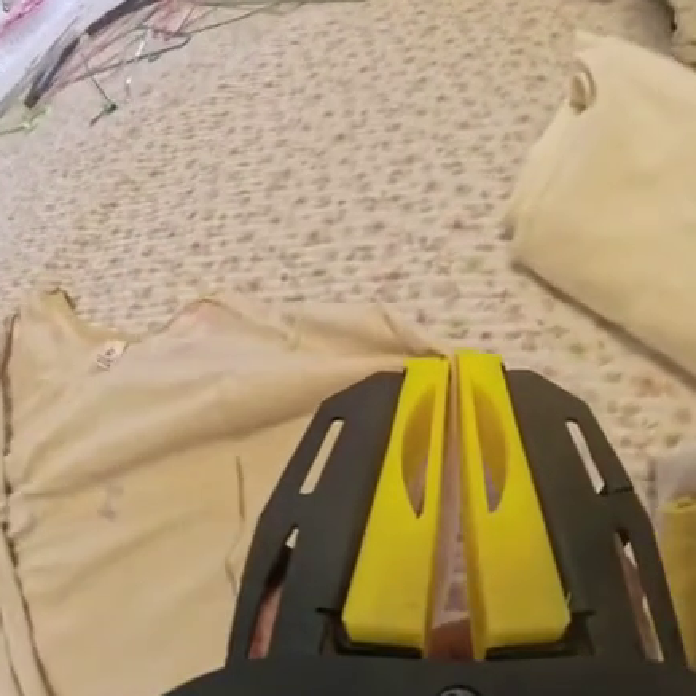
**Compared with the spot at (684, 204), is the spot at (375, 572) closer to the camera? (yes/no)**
yes

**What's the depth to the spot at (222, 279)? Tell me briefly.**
39.6cm or so.

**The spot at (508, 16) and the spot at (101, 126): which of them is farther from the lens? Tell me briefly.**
The spot at (101, 126), I'd say.

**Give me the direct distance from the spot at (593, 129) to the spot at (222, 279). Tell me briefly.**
Just about 31.9cm.

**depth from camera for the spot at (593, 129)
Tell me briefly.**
It's about 24.1cm away.

